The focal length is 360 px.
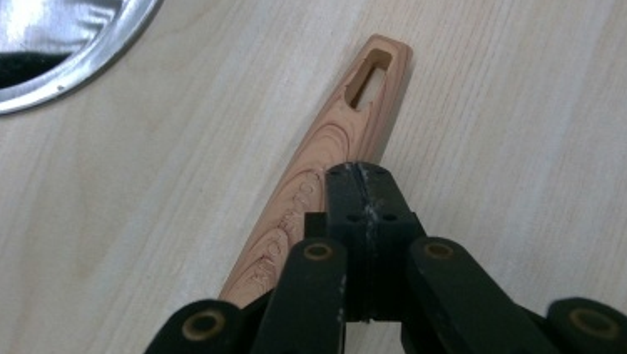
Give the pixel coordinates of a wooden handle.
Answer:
(323, 171)

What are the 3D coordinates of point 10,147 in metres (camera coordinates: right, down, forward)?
(-0.116, -0.011, 0.142)

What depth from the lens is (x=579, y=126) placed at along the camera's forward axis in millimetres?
123

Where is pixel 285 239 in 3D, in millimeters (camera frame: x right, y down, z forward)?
(-8, 17, 103)

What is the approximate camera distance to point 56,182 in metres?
0.139

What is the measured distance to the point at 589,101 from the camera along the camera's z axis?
12.3 cm

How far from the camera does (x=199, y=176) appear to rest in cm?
13.4

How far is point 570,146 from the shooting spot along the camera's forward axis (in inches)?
4.86

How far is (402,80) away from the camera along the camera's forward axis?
129 millimetres

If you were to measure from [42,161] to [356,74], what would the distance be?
123 millimetres

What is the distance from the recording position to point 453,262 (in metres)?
0.066

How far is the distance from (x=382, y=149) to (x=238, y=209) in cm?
5.6

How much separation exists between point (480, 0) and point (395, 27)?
0.033 m

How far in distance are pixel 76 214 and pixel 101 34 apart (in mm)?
69

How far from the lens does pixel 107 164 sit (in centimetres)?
13.8
